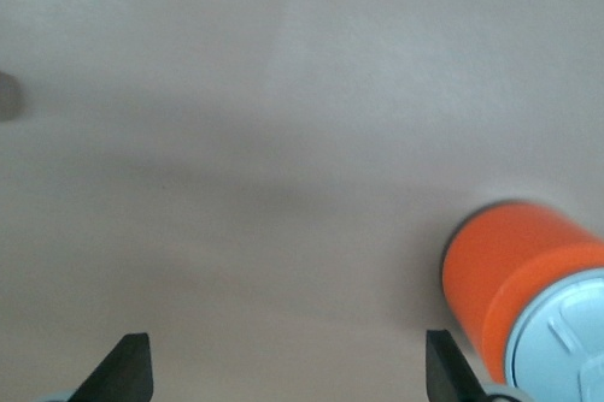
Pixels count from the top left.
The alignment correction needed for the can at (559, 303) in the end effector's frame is 212mm right and 78mm down.
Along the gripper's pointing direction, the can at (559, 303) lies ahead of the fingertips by 211mm.
